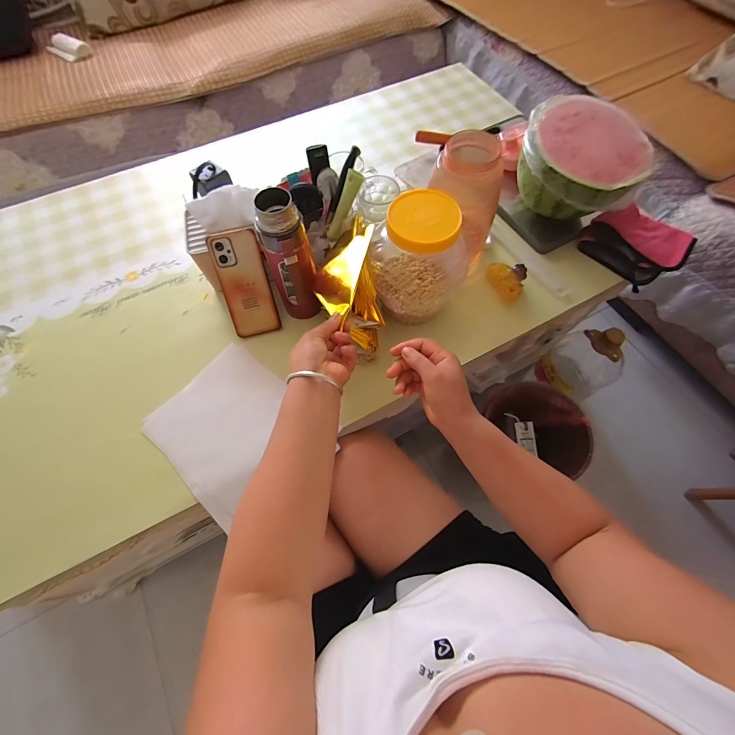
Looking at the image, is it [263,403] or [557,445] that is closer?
[263,403]

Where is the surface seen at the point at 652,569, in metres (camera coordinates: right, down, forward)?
(0.247, 0.175, 0.292)

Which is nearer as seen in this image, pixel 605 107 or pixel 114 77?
pixel 605 107

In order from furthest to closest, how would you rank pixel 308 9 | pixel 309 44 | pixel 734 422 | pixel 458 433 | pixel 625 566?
pixel 308 9 > pixel 309 44 > pixel 734 422 > pixel 458 433 > pixel 625 566

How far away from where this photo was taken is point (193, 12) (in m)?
1.224

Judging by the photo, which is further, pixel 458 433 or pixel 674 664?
pixel 458 433

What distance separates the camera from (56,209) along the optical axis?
0.721 metres

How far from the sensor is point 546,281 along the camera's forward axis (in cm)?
60.6

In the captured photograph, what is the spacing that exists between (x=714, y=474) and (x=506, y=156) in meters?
1.161

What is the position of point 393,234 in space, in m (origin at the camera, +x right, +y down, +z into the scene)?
(0.033, -0.171, 0.434)

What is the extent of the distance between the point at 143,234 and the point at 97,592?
76.6cm

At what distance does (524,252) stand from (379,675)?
657 millimetres

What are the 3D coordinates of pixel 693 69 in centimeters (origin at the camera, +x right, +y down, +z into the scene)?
(90.5, -82.9, 93.7)

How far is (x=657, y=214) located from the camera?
0.903 m

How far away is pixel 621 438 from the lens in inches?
47.35

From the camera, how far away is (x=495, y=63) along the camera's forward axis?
3.764 ft

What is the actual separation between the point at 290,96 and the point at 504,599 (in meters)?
1.483

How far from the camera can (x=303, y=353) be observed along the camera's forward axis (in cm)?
39.1

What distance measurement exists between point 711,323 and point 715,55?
724 millimetres

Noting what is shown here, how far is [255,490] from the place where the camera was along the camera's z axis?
32.6cm

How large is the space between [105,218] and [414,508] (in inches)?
33.66

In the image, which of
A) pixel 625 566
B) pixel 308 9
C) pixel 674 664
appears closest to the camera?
pixel 674 664

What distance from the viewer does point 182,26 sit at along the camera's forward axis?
120.9 centimetres
